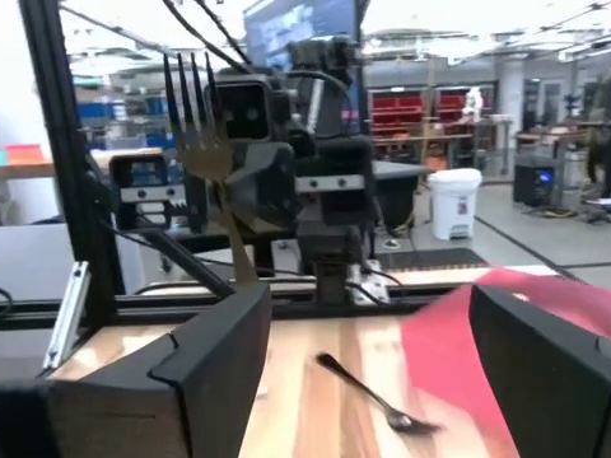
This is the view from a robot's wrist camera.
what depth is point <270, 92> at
roughly 29.9 centimeters

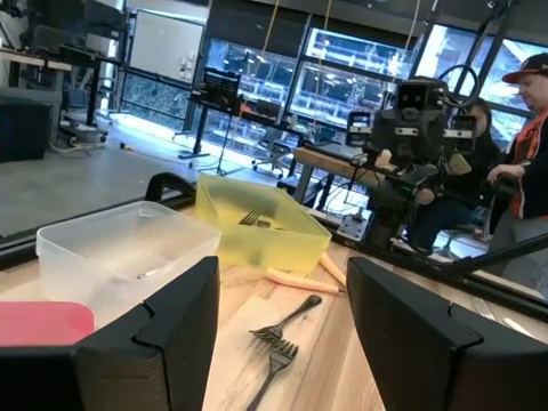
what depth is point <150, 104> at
roughly 507.2 centimeters

